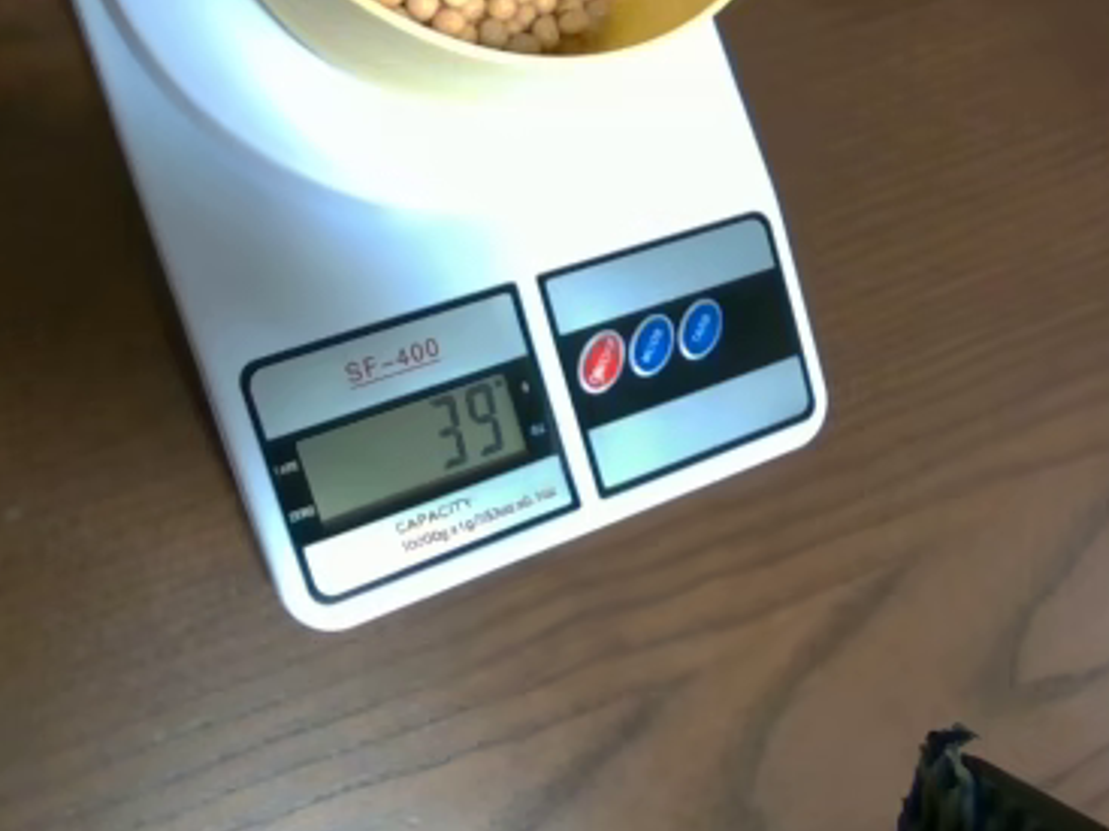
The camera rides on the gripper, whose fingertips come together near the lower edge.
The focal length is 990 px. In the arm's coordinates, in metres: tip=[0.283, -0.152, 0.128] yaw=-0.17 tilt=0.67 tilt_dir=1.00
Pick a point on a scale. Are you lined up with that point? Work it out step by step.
Scale: at (484, 279)
Spot straight below the gripper: (258, 695)
Gap right in the image: about 0.045 m
Gap up in the image: about 0.095 m
Image right, in the arm's axes = (cos(yaw), sin(yaw)) = (cos(-0.17), sin(-0.17)) = (0.986, -0.169)
Image up, in the arm's axes = (-sin(yaw), cos(yaw)) = (0.169, 0.986)
Move = gap right * image right + gap up * image up = 0.045 * (0.986, -0.169) + 0.095 * (0.169, 0.986) = (0.060, 0.086) m
New position = tip + move = (0.283, -0.152) + (0.060, 0.086) = (0.343, -0.066) m
Distance to move = sqrt(0.060^2 + 0.086^2) = 0.105 m
Lined up (within 0.02 m)? 0.105 >= 0.02, so no
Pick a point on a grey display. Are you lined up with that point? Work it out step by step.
Grey display: at (439, 436)
Spot straight below the gripper: (258, 695)
Gap right in the image: about 0.036 m
Gap up in the image: about 0.058 m
Image right, in the arm's axes = (cos(yaw), sin(yaw)) = (cos(-0.17), sin(-0.17)) = (0.986, -0.169)
Image up, in the arm's axes = (-sin(yaw), cos(yaw)) = (0.169, 0.986)
Move = gap right * image right + gap up * image up = 0.036 * (0.986, -0.169) + 0.058 * (0.169, 0.986) = (0.045, 0.051) m
New position = tip + move = (0.283, -0.152) + (0.045, 0.051) = (0.328, -0.101) m
Distance to move = sqrt(0.045^2 + 0.051^2) = 0.068 m
Lined up (within 0.02 m)? 0.068 >= 0.02, so no
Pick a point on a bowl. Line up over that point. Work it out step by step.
Bowl: at (412, 64)
Spot straight below the gripper: (258, 695)
Gap right in the image: about 0.014 m
Gap up in the image: about 0.115 m
Image right, in the arm's axes = (cos(yaw), sin(yaw)) = (cos(-0.17), sin(-0.17)) = (0.986, -0.169)
Image up, in the arm's axes = (-sin(yaw), cos(yaw)) = (0.169, 0.986)
Move = gap right * image right + gap up * image up = 0.014 * (0.986, -0.169) + 0.115 * (0.169, 0.986) = (0.033, 0.111) m
New position = tip + move = (0.283, -0.152) + (0.033, 0.111) = (0.316, -0.041) m
Distance to move = sqrt(0.033^2 + 0.111^2) = 0.116 m
Lined up already (within 0.02 m)? 0.116 >= 0.02, so no
